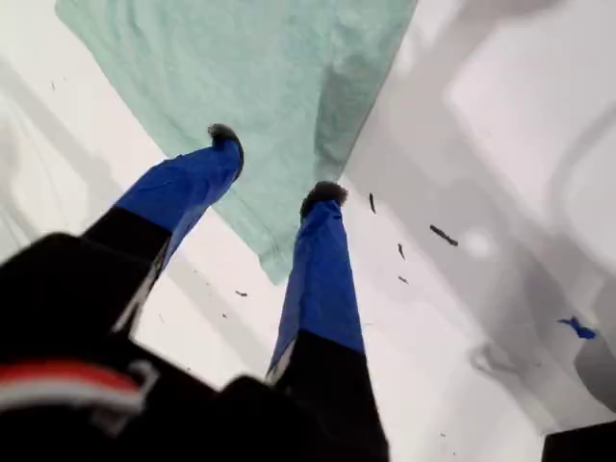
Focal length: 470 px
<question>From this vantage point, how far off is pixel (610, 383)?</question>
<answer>roughly 7.6 inches</answer>
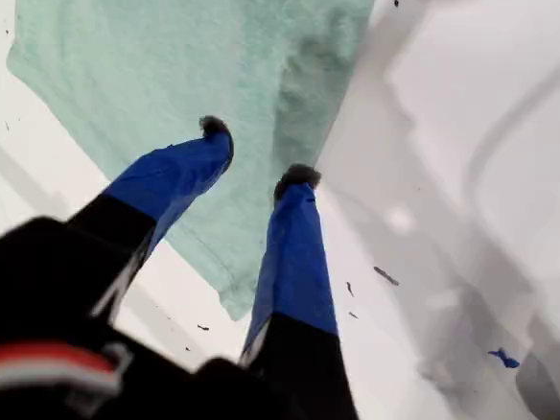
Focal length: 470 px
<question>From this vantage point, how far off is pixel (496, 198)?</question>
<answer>roughly 7.8 inches</answer>
